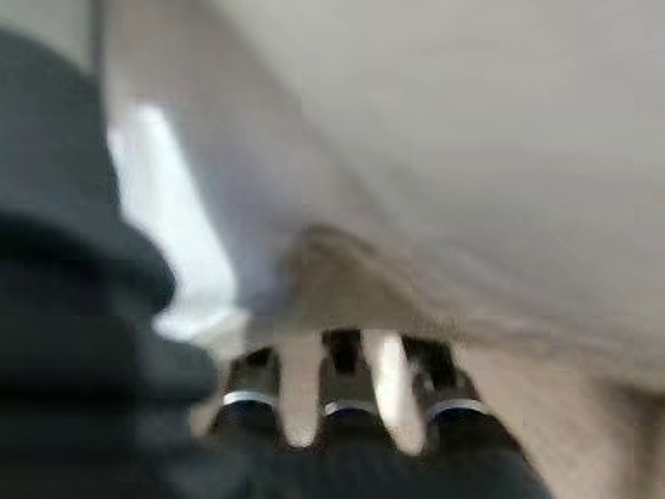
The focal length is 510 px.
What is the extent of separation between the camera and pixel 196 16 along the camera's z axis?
0.18m

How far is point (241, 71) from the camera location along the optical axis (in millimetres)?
181

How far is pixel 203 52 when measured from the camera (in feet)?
0.59

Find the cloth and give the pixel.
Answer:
(527,132)

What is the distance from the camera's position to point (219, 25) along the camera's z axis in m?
0.18
